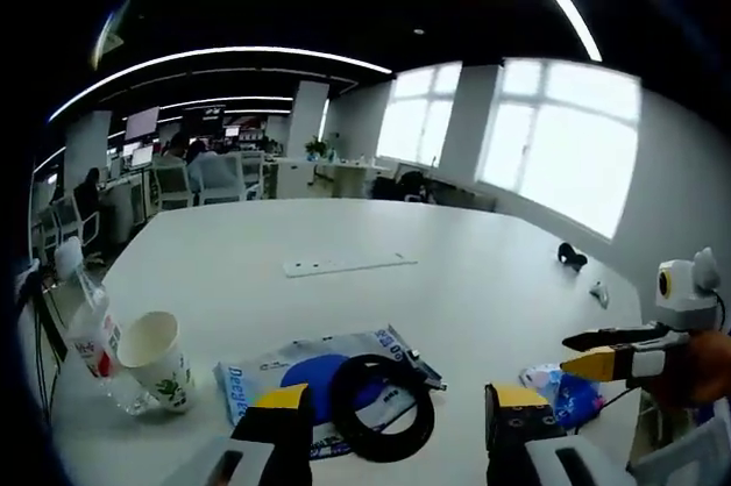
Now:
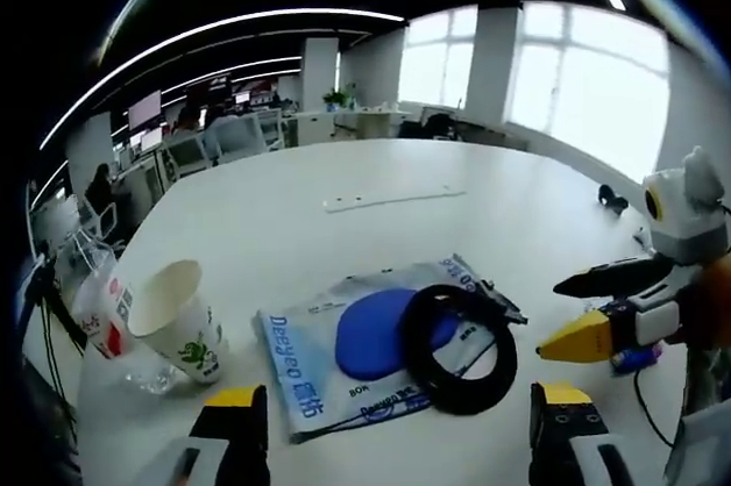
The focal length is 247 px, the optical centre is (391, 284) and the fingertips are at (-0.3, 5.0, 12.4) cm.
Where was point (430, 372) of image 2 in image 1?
[352, 426]
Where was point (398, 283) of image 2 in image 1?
[335, 350]
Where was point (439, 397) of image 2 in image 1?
[358, 445]
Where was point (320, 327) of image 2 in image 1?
[267, 381]
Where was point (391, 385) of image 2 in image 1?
[321, 432]
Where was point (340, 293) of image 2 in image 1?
[286, 355]
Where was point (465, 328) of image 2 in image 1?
[388, 391]
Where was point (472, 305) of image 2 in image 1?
[396, 372]
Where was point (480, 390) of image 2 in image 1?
[395, 442]
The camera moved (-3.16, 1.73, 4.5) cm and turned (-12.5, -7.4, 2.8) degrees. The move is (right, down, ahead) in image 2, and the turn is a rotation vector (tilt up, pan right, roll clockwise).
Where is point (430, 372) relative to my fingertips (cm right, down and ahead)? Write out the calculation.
Match in image 1: (352, 426)
Lens distortion: too large to triangulate
Depth by eye ≈ 16.7 cm
Right of the camera ≈ 2.8 cm
Down from the camera ≈ 6.3 cm
Offset = (right, down, depth) - fingertips = (2.8, 6.3, 16.7) - (-0.3, 5.0, 12.4) = (3.1, 1.3, 4.3) cm
Would the fingertips close on that exact spot? no
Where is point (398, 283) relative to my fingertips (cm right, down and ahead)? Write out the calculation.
Match in image 1: (335, 350)
Lens distortion: too large to triangulate
Depth by eye ≈ 24.0 cm
Right of the camera = (x - centre x) * depth / focal length = (398 - 391) * 24.0 / 247 = 0.7 cm
Down from the camera = (y - centre y) * depth / focal length = (283 - 284) * 24.0 / 247 = -0.1 cm
Offset = (right, down, depth) - fingertips = (0.7, -0.1, 24.0) - (-0.3, 5.0, 12.4) = (1.0, -5.1, 11.6) cm
Would the fingertips close on that exact spot? no
